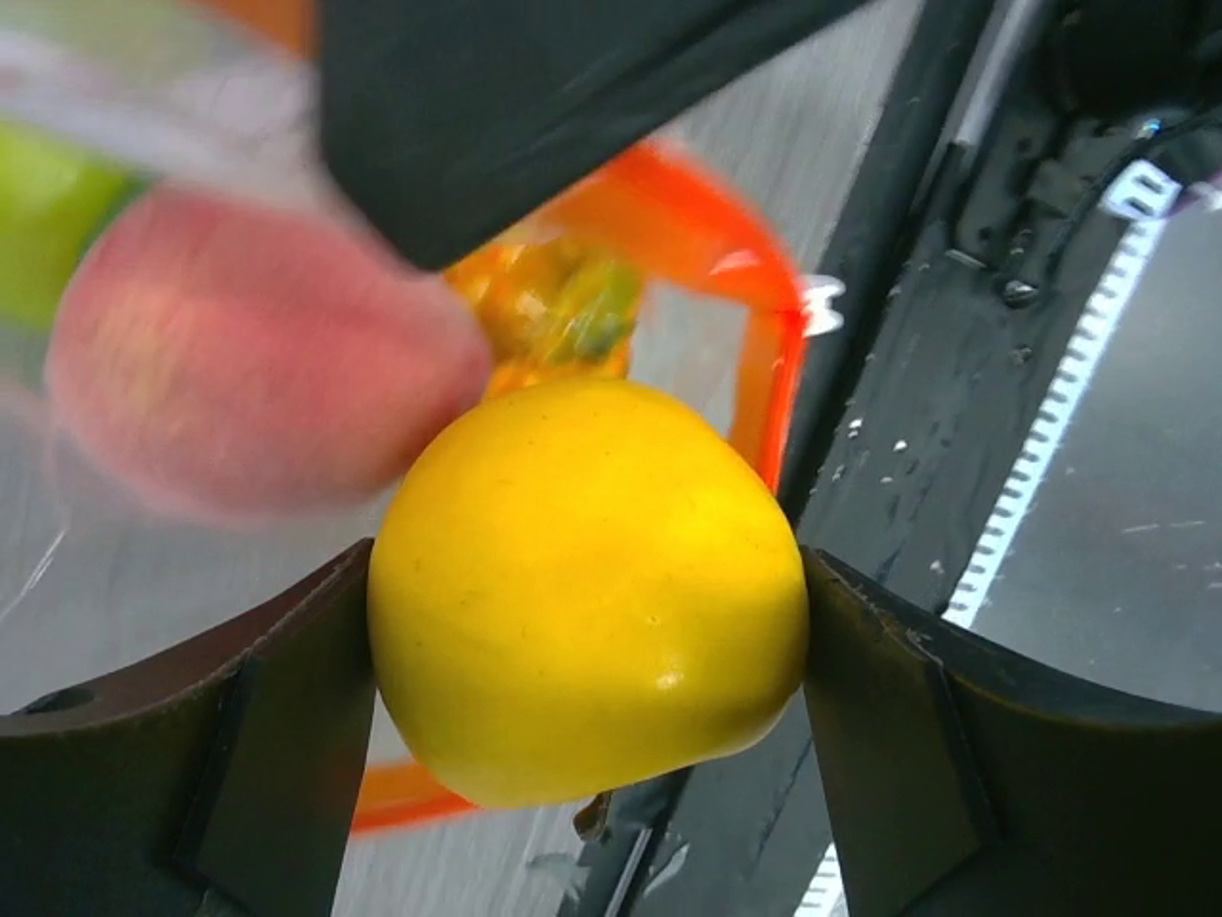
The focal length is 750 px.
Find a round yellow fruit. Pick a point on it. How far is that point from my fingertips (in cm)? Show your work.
Where the fingertips would meet: at (595, 554), depth ~ 14.9 cm
Round yellow fruit: at (587, 583), depth ~ 10.7 cm
Forward = object depth - fingertip depth = 10.7 - 14.9 = -4.2 cm
Right of the fingertips ~ 0.0 cm
Down from the fingertips ~ -0.1 cm
Total distance = sqrt(forward**2 + right**2 + down**2) = sqrt((-4.2)**2 + 0.0**2 + (-0.1)**2) = 4.2 cm
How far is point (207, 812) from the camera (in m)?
0.070
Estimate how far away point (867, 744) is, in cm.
9.8
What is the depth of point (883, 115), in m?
0.319
